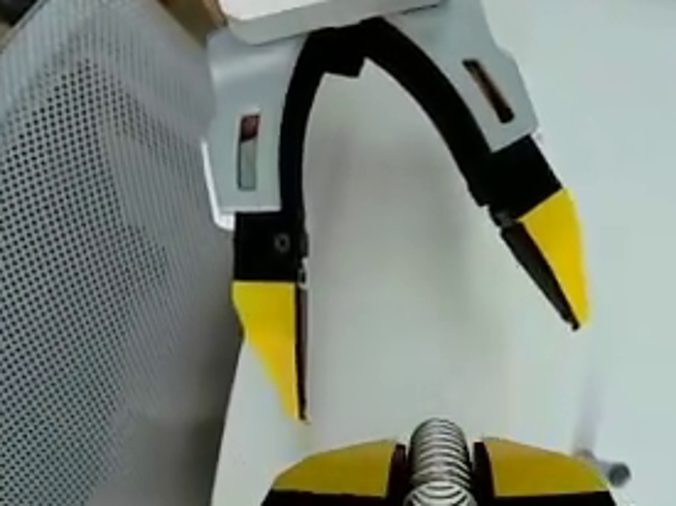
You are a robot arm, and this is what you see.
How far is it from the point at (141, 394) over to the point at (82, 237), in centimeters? 10.8 cm
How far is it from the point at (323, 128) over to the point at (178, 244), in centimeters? 11.9 cm
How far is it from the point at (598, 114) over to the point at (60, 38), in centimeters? 32.3 cm
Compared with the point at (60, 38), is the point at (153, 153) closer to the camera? no
